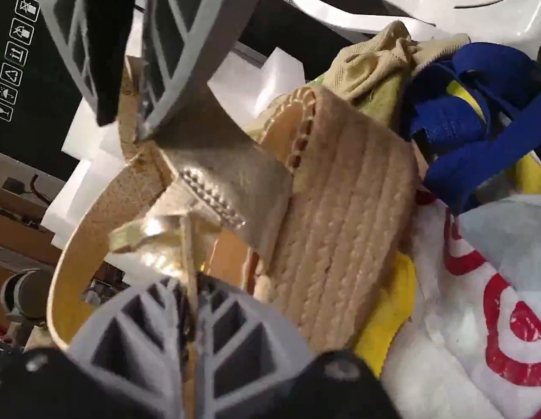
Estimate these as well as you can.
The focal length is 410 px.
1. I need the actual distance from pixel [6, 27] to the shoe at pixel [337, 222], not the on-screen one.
1.259 meters
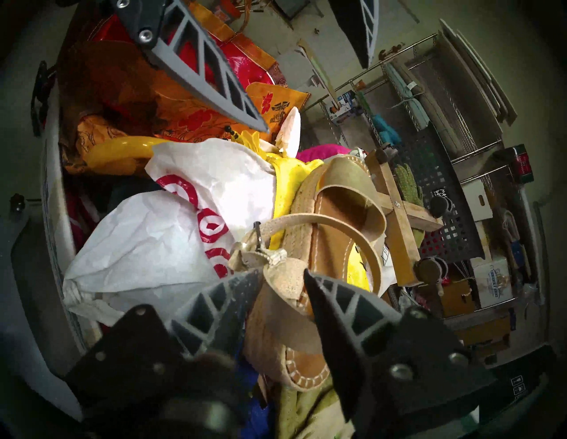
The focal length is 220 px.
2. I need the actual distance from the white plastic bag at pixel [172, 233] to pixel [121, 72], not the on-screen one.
0.138 meters
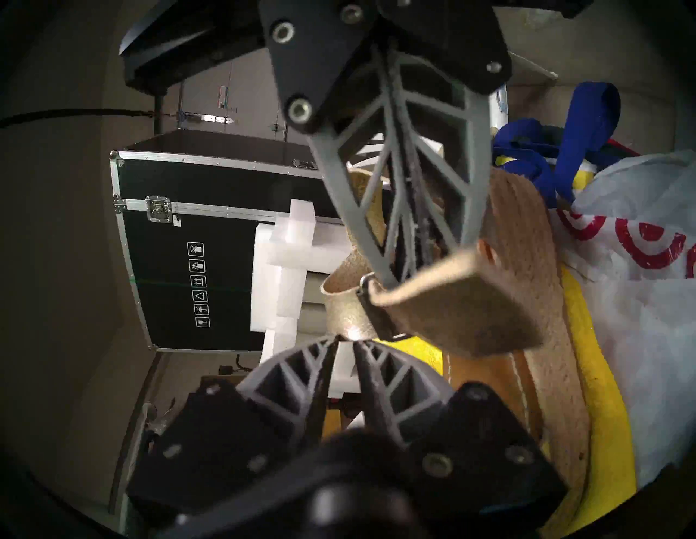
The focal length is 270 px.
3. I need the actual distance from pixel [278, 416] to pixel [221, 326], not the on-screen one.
1.419 meters
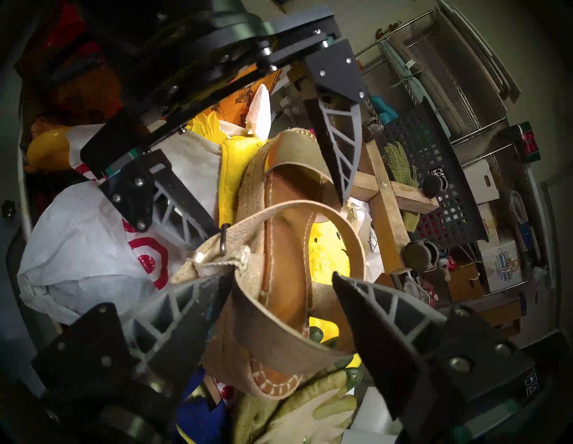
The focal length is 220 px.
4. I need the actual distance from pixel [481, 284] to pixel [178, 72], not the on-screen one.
2.437 meters
